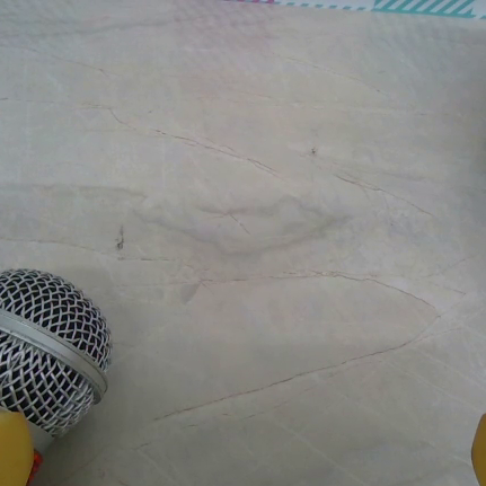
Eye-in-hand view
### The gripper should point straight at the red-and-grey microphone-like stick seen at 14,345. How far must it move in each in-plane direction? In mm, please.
Left by 59 mm; up by 8 mm

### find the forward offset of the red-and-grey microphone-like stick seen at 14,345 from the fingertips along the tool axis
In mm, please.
23 mm

